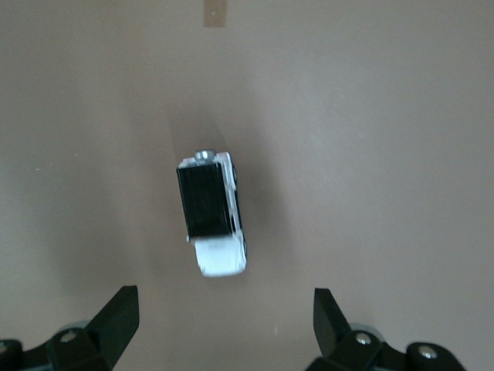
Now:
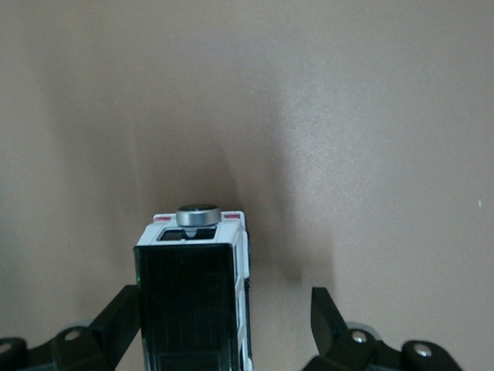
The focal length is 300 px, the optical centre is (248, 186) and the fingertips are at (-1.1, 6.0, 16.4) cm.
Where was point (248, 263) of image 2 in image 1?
[233, 181]
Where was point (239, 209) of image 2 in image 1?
[226, 151]
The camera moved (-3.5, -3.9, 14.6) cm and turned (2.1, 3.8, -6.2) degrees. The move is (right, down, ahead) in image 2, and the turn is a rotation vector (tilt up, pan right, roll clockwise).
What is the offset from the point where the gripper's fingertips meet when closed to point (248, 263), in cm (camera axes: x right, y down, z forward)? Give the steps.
In image 1: (233, 181)
Lens distortion: small
Corrected for the turn = (233, 181) rotated by (-2.1, -3.8, 6.2) degrees = (213, 189)
Parallax in y = 189 − 263 = -74 px
Pixels from centre = 189 − 186 = 3 px
Depth = (focal length × move down − pixels from centre × move ahead) ÷ parallax = (300 × (-3.9) − 3 × 14.6) ÷ (-74) = (-1170 − 43.8) ÷ (-74) = -1213.8 ÷ (-74) = 16.4 cm
Right of the camera = (x − centre x) × depth ÷ focal length = (248 − 248) × 16.4 ÷ 300 = 0.0 cm
Down from the camera = (y − centre y) × depth ÷ focal length = (263 − 186) × 16.4 ÷ 300 = 4.2 cm
Offset = (right, down, depth) − fingertips = (0.0, 4.2, 16.4) − (-1.1, 6.0, 16.4) = (1.1, -1.8, 0.0) cm
Between the fingers? maybe
